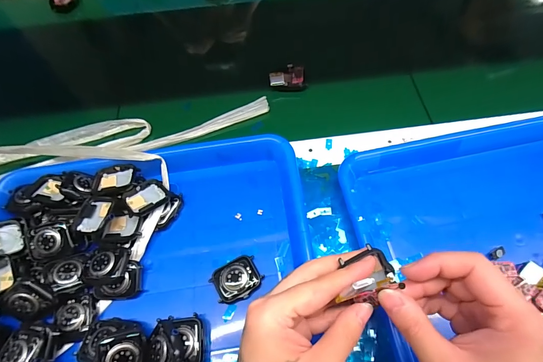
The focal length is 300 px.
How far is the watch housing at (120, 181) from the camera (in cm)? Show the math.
Opposite edges: (91, 193), (141, 176)
Actual span ≈ 5.8 cm
Span in pixels = √((141 − 91)² + (193 − 176)²) = 53 px
Distance = focal length × actual span ÷ span in pixels = 300 × 5.8 ÷ 53 = 32.8 cm
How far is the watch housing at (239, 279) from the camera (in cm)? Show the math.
Opposite edges: (215, 290), (257, 269)
Actual span ≈ 4.7 cm
Span in pixels = √((257 − 215)² + (290 − 269)²) = 47 px
Distance = focal length × actual span ÷ span in pixels = 300 × 4.7 ÷ 47 = 30.0 cm
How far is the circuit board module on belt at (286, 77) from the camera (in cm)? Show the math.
Opposite edges: (269, 77), (304, 77)
Actual span ≈ 5.0 cm
Span in pixels = 304 − 269 = 35 px
Distance = focal length × actual span ÷ span in pixels = 300 × 5.0 ÷ 35 = 42.9 cm
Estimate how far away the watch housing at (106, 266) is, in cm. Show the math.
Opposite edges: (84, 267), (126, 266)
Actual span ≈ 4.1 cm
Span in pixels = √((126 − 84)² + (267 − 266)²) = 42 px
Distance = focal length × actual span ÷ span in pixels = 300 × 4.1 ÷ 42 = 29.3 cm
